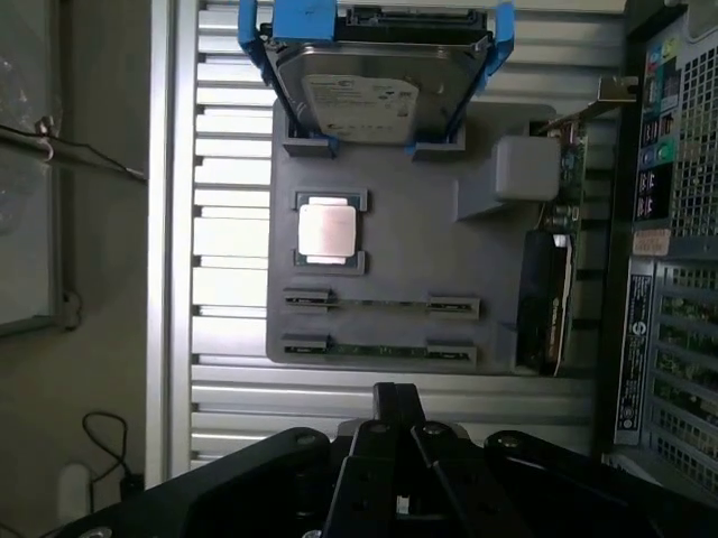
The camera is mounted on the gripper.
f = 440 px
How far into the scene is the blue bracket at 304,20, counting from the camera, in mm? 184
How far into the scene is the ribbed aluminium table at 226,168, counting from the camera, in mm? 350
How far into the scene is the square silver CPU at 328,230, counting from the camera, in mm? 327
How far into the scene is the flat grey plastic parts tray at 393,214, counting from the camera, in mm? 339
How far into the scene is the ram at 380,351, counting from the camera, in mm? 344
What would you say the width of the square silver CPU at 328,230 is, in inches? 1.6
